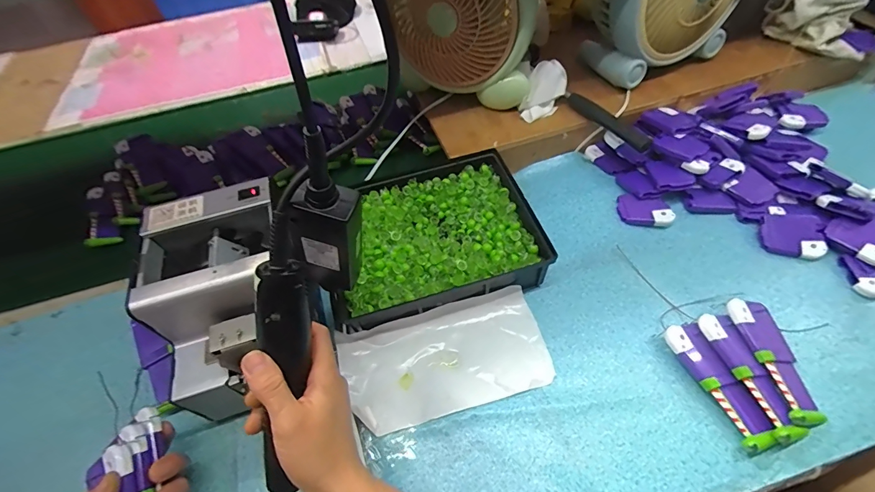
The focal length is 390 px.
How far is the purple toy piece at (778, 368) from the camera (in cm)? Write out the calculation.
Endpoints: (738, 298), (815, 426)
Physical size ≈ 14.6 cm
Size in pixels = sqrt((815 - 738)^2 + (426 - 298)^2) = 149 px
Distance from the camera = focal length * physical size / size in pixels = 390 * 14.6 / 149 = 38.2 cm
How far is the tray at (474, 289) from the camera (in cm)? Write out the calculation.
Endpoints: (330, 298), (551, 242)
Physical size ≈ 28.2 cm
Size in pixels = sqrt((551 - 330)^2 + (298 - 242)^2) = 228 px
Distance from the camera = focal length * physical size / size in pixels = 390 * 28.2 / 228 = 48.2 cm
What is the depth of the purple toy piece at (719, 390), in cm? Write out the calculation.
Endpoints: (676, 324), (767, 449)
Physical size ≈ 15.0 cm
Size in pixels = sqrt((767 - 676)^2 + (449 - 324)^2) = 155 px
Distance from the camera = focal length * physical size / size in pixels = 390 * 15.0 / 155 = 37.7 cm
